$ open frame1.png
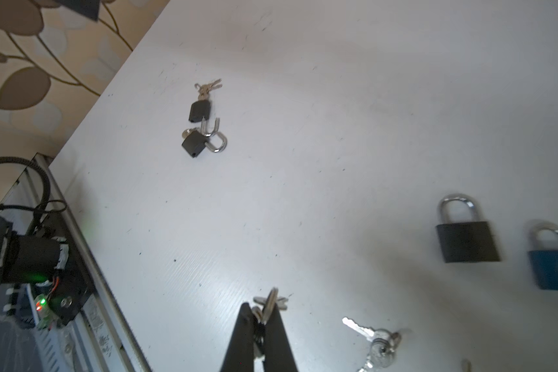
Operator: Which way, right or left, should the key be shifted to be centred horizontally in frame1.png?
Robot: left
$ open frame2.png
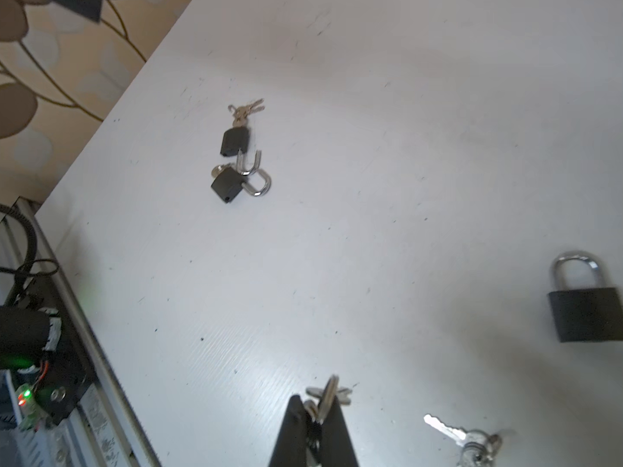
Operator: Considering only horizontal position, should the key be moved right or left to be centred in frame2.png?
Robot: left
